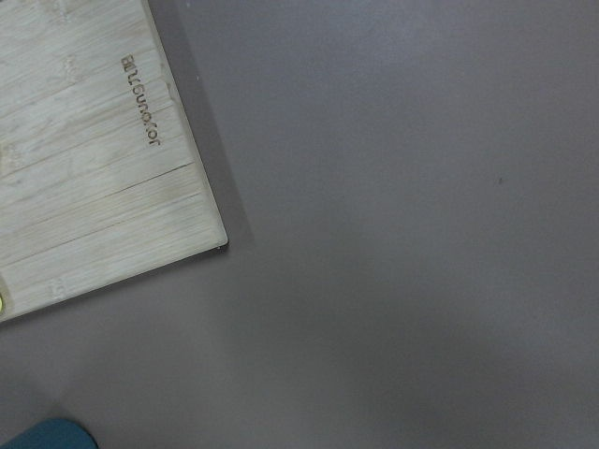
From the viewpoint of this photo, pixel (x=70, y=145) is 33.8 centimeters away.
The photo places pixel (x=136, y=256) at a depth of 33.4 centimeters.
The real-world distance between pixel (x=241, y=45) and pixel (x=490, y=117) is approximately 18.8 centimeters.
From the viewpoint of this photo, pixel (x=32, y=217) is 34.8 centimeters away.
